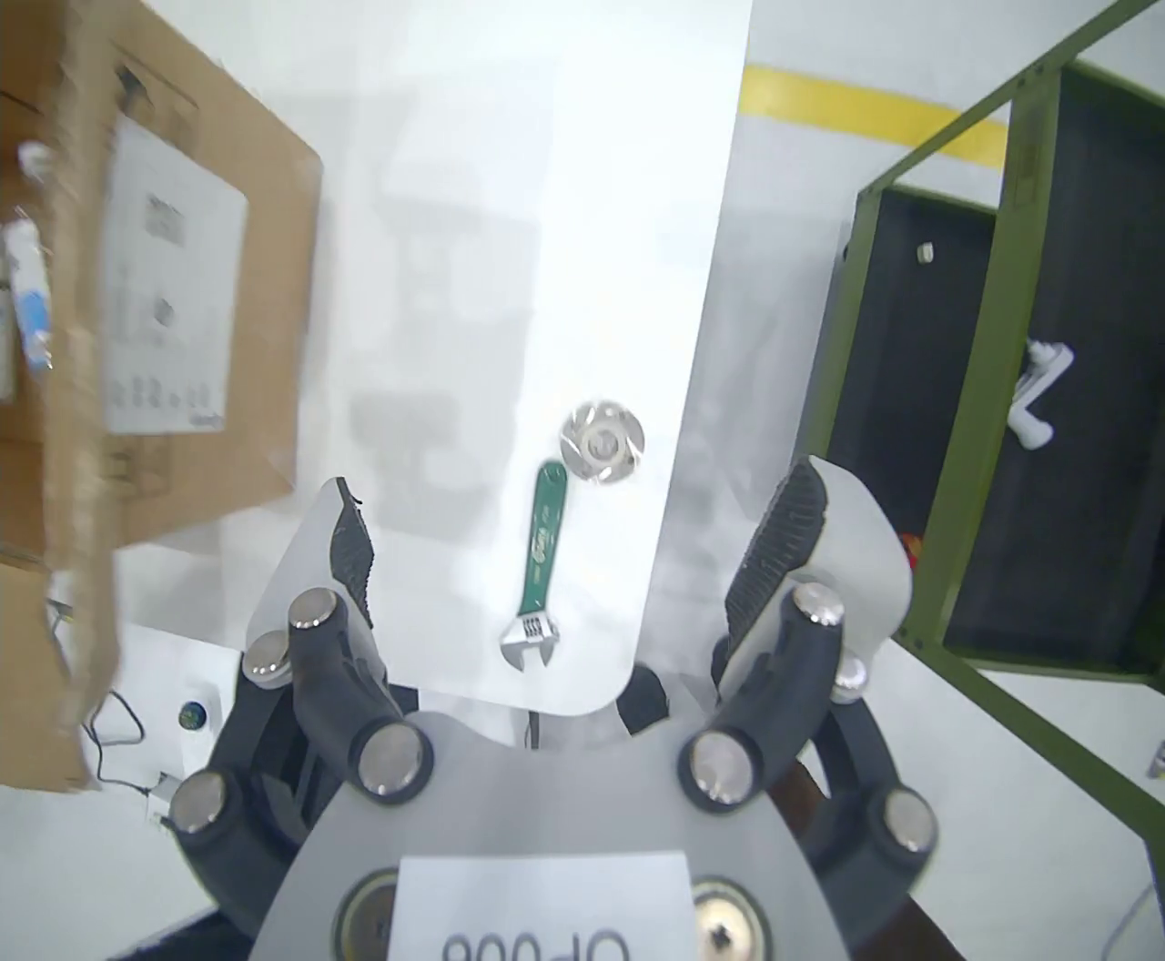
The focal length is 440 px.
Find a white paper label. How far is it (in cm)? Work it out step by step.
Pixel: (176, 221)
Edge pixels: (153, 433), (181, 153)
Span in pixels = sqrt((181 - 153)**2 + (433 - 153)**2) = 281 px
Actual span ~ 13.2 cm
Distance = focal length * actual span / span in pixels = 440 * 13.2 / 281 = 20.7 cm
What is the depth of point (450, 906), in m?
0.046
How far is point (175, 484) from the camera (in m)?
0.219
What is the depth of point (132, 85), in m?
0.156
